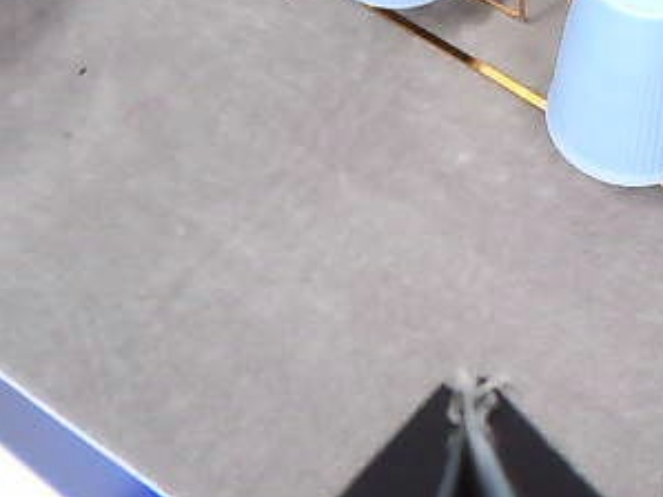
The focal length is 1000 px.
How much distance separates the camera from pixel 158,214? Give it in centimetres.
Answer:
53.9 cm
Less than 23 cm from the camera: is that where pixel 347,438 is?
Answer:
no
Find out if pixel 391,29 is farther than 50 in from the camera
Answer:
no
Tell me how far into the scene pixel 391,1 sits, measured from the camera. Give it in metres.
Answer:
0.505 m
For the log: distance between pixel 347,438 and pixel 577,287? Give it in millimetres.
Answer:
132 mm
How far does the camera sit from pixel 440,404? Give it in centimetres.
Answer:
12.0 cm
